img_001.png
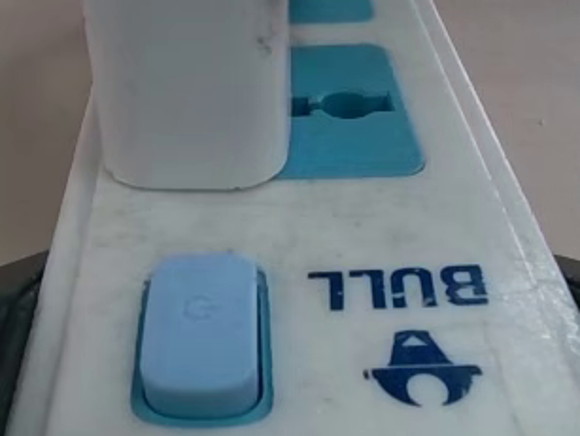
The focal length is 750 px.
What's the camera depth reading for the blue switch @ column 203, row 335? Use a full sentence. The blue switch @ column 203, row 335 appears at a camera distance of 6.7 cm.
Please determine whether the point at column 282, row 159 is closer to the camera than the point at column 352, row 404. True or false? false
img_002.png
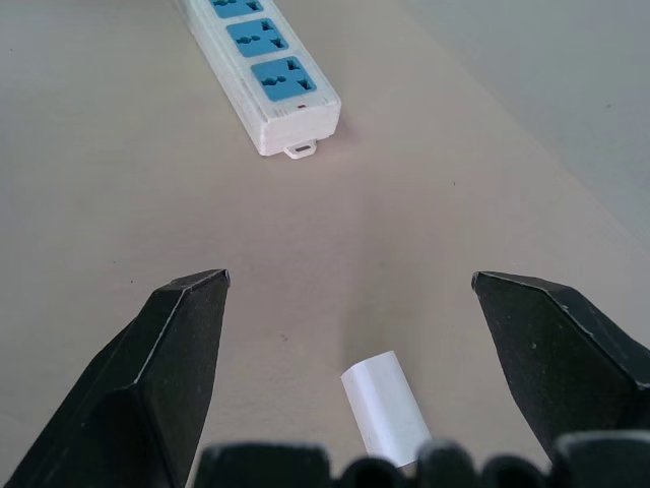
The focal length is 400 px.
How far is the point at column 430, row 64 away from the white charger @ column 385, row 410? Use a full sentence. The estimated distance from the white charger @ column 385, row 410 to the point at column 430, row 64 is 28.3 cm.
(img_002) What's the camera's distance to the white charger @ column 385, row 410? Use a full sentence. The white charger @ column 385, row 410 is at a depth of 17.1 cm.
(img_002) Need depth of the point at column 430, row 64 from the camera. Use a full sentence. From the look of it, the point at column 430, row 64 is 33.6 cm from the camera.
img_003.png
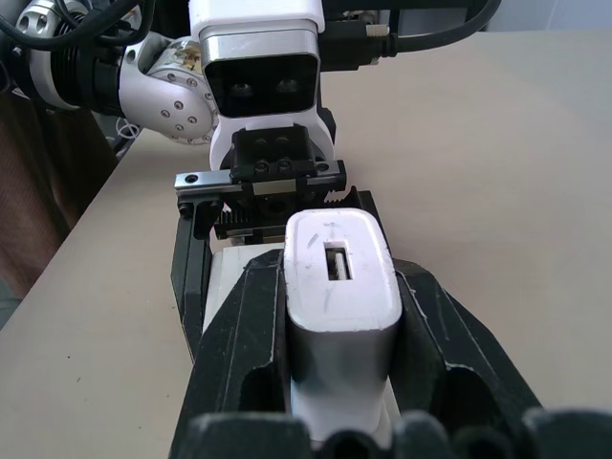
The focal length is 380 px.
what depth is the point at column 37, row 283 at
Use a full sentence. The distance between the lens and the point at column 37, row 283 is 20.1 cm.
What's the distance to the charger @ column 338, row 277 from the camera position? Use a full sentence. Relative to the camera, the charger @ column 338, row 277 sits at a depth of 7.9 cm.
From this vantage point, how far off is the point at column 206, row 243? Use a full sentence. The range from the camera to the point at column 206, row 243 is 14.0 cm.
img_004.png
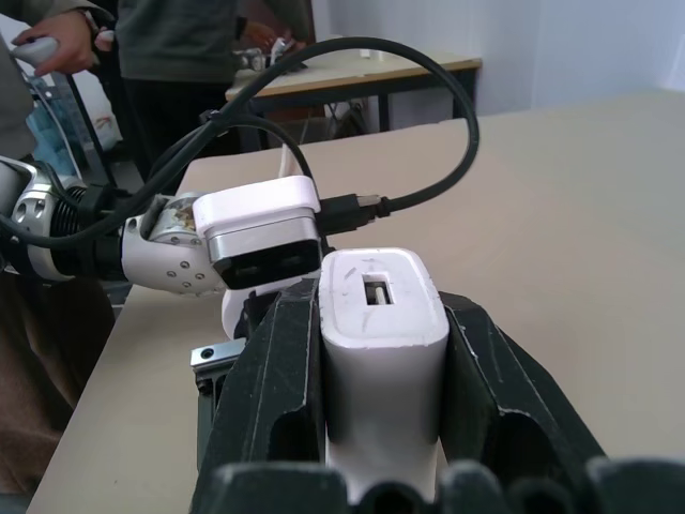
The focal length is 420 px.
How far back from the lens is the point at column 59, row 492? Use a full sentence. From where the picture was taken, the point at column 59, row 492 is about 19.7 cm away.
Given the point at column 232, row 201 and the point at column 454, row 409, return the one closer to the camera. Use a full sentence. Out of the point at column 232, row 201 and the point at column 454, row 409, closest to the camera is the point at column 454, row 409.
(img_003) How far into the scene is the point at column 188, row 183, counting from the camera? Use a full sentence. The estimated depth of the point at column 188, row 183 from the camera is 14.8 cm.
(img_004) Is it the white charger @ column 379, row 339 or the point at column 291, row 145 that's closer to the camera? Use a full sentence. Of the white charger @ column 379, row 339 and the point at column 291, row 145, the shallower in depth is the white charger @ column 379, row 339.
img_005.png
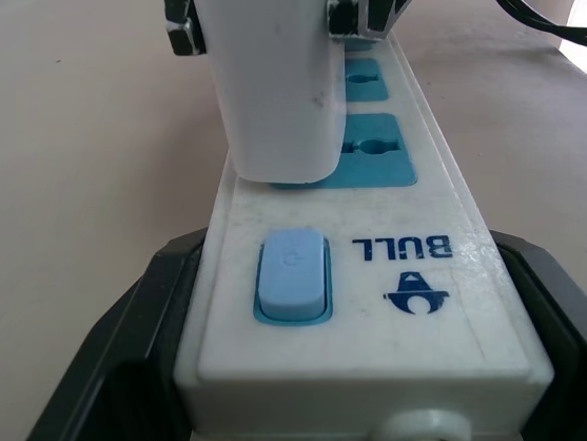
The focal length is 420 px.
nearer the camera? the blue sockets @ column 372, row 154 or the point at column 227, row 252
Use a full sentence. For the blue sockets @ column 372, row 154 versus the point at column 227, row 252, closer to the camera is the point at column 227, row 252.
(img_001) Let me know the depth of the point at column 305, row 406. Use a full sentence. The distance between the camera and the point at column 305, row 406 comes out to 6.6 cm.
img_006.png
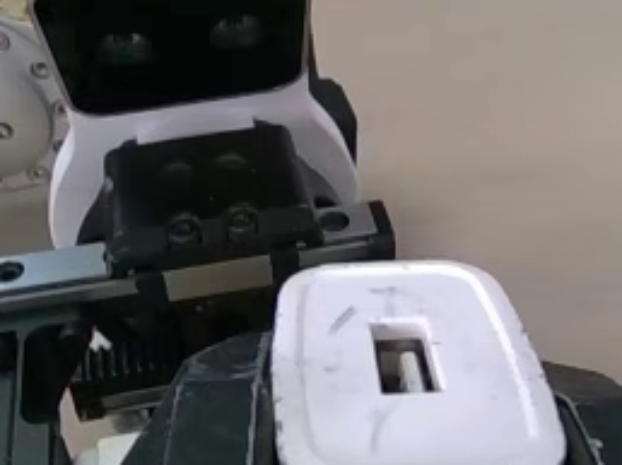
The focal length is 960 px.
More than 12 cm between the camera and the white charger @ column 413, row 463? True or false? false
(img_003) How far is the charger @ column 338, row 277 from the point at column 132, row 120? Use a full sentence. The vector from the charger @ column 338, row 277 to the point at column 132, row 120 has a length of 25.0 cm.
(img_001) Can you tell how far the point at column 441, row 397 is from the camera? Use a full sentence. The point at column 441, row 397 has a depth from the camera of 6.7 cm.
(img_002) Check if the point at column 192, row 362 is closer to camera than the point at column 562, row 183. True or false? true
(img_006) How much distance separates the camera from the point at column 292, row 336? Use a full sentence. The point at column 292, row 336 sits 8.4 cm from the camera.
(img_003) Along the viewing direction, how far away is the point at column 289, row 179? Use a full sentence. The point at column 289, row 179 is at a depth of 14.6 cm.
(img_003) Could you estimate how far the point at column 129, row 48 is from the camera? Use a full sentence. From the lens, the point at column 129, row 48 is about 24.5 cm away.
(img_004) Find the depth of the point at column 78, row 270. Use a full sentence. Relative to the camera, the point at column 78, row 270 sits at a depth of 27.8 cm.
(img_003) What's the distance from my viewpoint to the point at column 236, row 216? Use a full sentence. From where the picture was taken, the point at column 236, row 216 is about 16.0 cm away.
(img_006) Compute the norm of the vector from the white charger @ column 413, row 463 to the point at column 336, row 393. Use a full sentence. The distance of the white charger @ column 413, row 463 from the point at column 336, row 393 is about 1.0 cm.
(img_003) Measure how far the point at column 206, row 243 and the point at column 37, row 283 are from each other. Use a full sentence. The point at column 206, row 243 and the point at column 37, row 283 are 12.4 cm apart.
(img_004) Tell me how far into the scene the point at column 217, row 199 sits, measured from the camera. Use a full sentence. The distance between the camera and the point at column 217, row 199 comes out to 16.6 cm.
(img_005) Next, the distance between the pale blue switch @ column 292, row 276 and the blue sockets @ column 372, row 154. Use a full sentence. Between the pale blue switch @ column 292, row 276 and the blue sockets @ column 372, row 154, the distance is 4.3 cm.
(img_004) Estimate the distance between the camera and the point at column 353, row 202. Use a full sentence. Looking through the camera, the point at column 353, row 202 is about 18.7 cm away.
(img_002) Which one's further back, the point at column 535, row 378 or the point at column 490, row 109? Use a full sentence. Depth comparison of the point at column 535, row 378 and the point at column 490, row 109: the farther is the point at column 490, row 109.
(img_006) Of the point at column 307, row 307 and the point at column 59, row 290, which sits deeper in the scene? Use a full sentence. Comparing the point at column 59, row 290 and the point at column 307, row 307, the more distant object is the point at column 59, row 290.
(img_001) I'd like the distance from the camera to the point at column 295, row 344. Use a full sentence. In camera coordinates, the point at column 295, row 344 has a depth of 7.1 cm.
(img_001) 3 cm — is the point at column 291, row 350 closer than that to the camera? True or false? false
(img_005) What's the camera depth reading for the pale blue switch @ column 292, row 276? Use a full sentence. The pale blue switch @ column 292, row 276 lies at roughly 6.8 cm from the camera.
